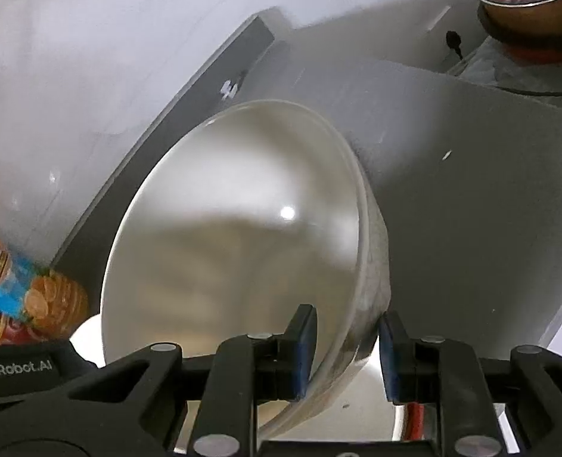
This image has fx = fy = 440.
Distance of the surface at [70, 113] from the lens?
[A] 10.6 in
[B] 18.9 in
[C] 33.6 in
[B] 18.9 in

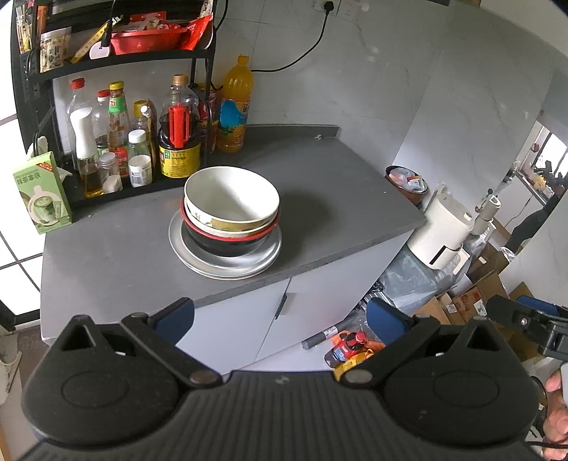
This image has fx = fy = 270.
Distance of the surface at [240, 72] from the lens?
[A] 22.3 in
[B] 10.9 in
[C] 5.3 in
[A] 22.3 in

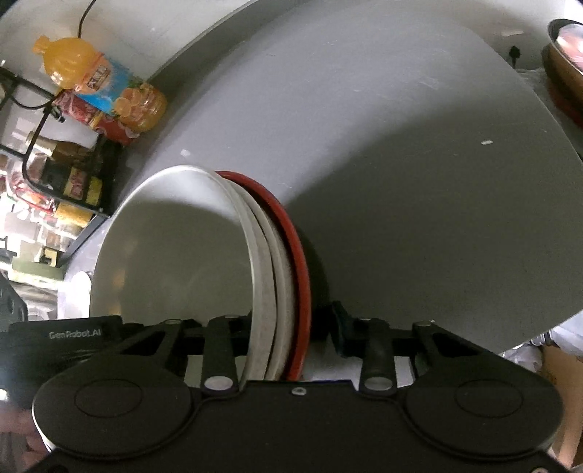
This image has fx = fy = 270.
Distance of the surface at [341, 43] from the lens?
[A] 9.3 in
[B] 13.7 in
[A] 9.3 in

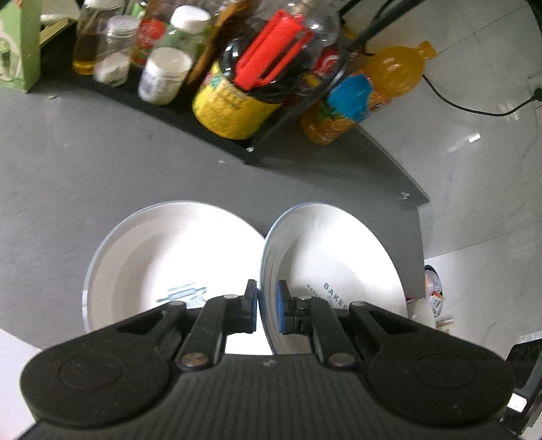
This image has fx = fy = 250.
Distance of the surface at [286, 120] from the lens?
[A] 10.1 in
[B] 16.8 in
[A] 10.1 in

